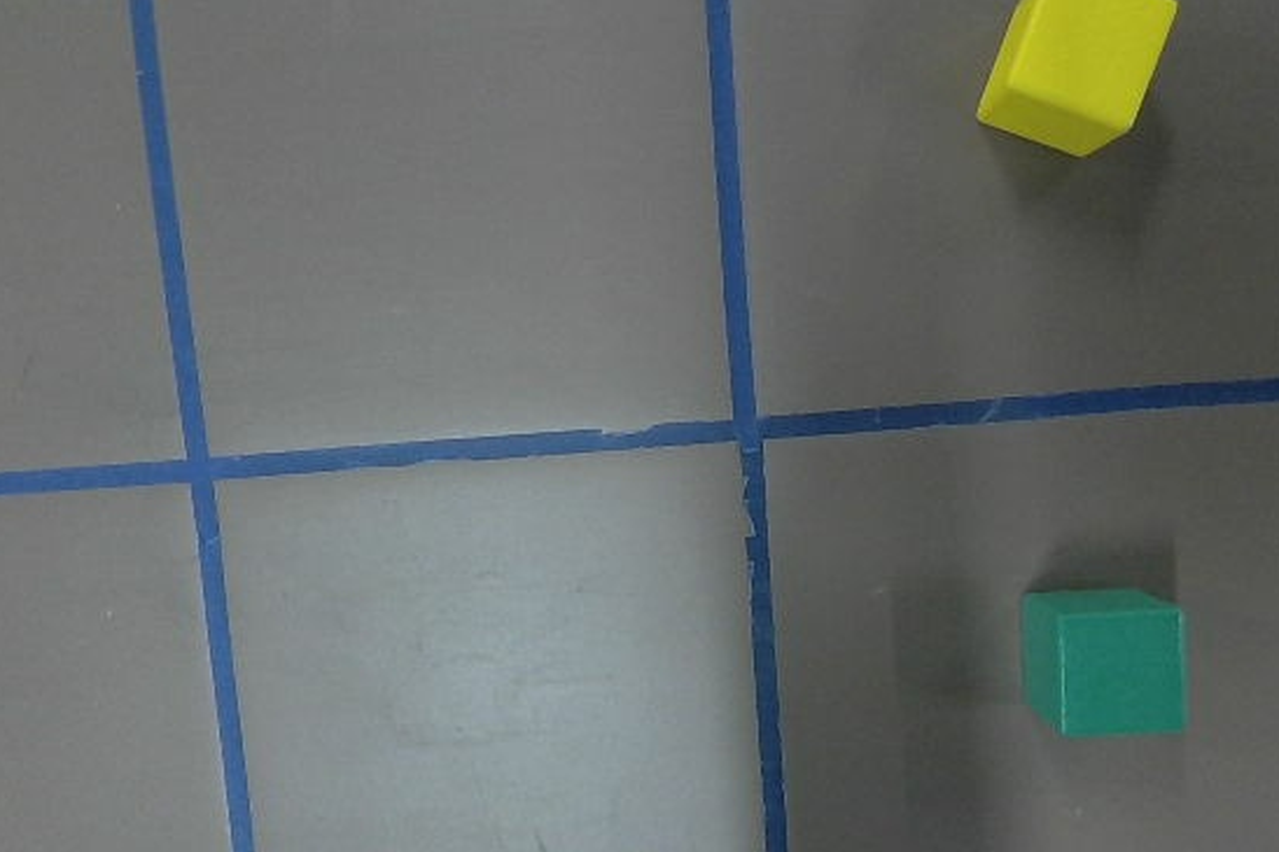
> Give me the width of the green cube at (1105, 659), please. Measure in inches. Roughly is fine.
3
